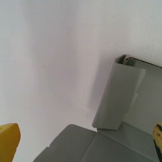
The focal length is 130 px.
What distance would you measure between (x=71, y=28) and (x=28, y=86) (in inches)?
6.36

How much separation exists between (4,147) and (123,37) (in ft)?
0.562

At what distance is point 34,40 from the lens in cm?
24.8

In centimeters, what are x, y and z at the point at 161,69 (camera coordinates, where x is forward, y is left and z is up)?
(16.5, -10.3, 1.5)

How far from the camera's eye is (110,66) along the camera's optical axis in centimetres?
19.5

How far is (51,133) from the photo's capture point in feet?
0.981

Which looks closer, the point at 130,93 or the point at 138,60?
the point at 130,93

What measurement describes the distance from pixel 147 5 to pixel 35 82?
231 millimetres

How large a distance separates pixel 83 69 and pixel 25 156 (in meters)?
0.330

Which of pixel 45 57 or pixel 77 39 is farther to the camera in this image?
pixel 45 57

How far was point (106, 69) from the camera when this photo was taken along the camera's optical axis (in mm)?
199

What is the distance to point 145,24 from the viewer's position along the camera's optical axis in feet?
0.523

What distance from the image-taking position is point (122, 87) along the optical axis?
0.146 metres

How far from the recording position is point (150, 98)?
181 mm

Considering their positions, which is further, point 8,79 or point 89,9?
point 8,79

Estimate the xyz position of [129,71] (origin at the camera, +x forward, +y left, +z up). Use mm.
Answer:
(138, -51, 10)

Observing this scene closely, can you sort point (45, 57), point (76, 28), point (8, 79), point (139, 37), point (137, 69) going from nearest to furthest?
point (137, 69)
point (139, 37)
point (76, 28)
point (45, 57)
point (8, 79)

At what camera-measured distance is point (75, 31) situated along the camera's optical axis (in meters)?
0.205

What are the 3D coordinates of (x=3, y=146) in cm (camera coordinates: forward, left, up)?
(7.8, 4.5, -3.8)

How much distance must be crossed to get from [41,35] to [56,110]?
0.477 feet

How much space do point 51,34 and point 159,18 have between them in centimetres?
16.3

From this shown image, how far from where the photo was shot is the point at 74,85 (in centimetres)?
23.3

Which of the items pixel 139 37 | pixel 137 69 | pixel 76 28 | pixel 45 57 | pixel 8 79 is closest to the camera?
pixel 137 69
